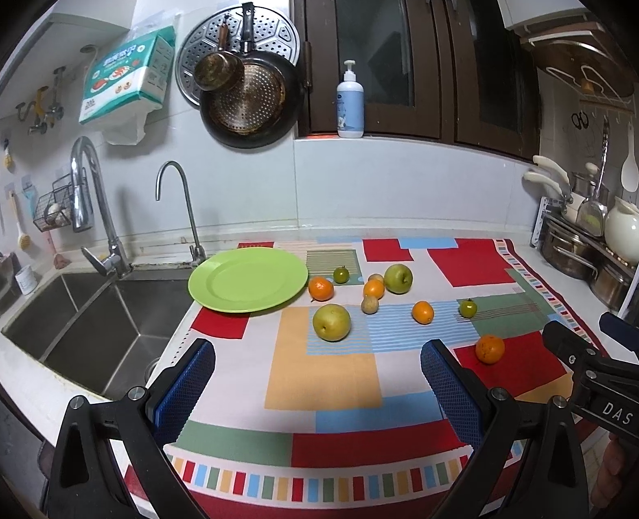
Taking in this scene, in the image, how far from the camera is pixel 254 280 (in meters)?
0.44

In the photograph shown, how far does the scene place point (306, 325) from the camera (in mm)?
346

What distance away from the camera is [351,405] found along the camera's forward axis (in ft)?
0.75

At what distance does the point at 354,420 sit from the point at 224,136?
1.783 ft

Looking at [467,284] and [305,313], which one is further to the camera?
[467,284]

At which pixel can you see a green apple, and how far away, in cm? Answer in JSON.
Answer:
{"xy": [397, 279], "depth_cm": 38.7}

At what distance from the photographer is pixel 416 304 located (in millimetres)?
342

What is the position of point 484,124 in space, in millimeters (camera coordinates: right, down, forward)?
(453, -376, 504)

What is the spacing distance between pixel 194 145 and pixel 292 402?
55.1cm

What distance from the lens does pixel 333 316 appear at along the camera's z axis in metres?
0.30

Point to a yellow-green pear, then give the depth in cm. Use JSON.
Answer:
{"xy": [331, 322], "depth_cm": 29.8}

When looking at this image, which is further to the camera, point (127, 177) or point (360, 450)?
point (127, 177)

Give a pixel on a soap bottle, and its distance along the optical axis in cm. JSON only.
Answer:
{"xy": [350, 102], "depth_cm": 45.6}

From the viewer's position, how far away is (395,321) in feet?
1.14

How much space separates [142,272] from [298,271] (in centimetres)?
43.6

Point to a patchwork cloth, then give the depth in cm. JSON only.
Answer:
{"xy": [324, 376], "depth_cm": 26.6}

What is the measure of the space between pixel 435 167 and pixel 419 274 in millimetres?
264

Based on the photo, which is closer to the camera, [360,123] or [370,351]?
[370,351]

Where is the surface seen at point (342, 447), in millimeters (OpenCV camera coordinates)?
(22, 176, 186)

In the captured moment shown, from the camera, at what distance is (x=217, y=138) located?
1.532 feet

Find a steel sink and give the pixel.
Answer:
(77, 323)

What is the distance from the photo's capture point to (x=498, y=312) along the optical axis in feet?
1.12

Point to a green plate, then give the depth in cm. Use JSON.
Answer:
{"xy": [248, 279], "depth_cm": 44.7}
